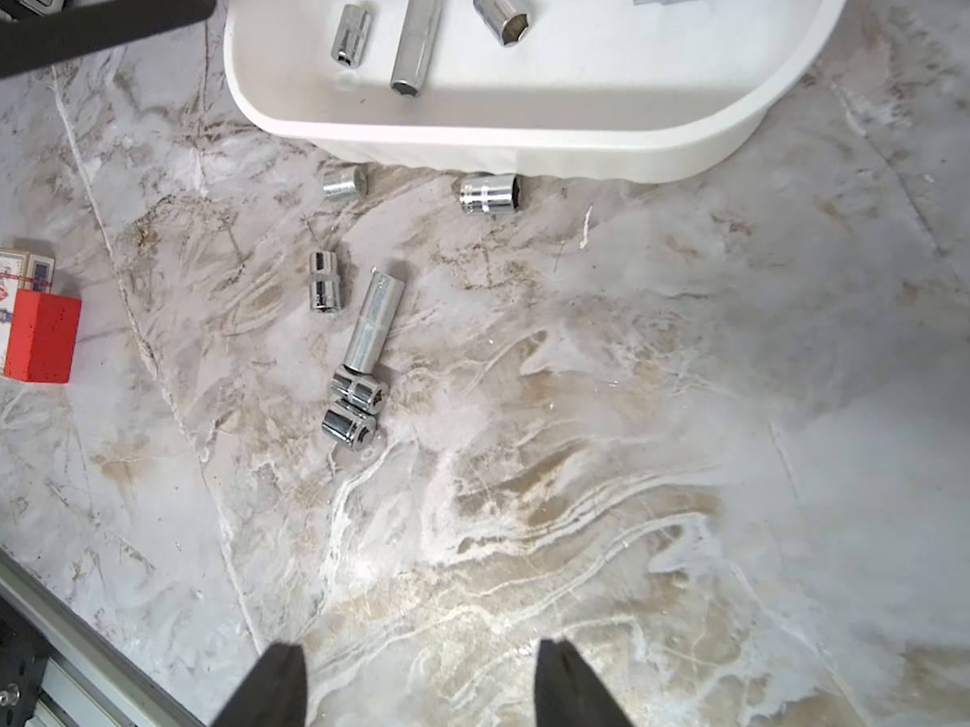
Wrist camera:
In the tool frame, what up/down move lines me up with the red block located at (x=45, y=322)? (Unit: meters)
0.058 down

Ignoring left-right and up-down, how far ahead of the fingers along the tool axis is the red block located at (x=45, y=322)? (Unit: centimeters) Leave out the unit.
28.5

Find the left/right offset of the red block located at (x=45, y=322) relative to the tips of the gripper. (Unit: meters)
0.267 left

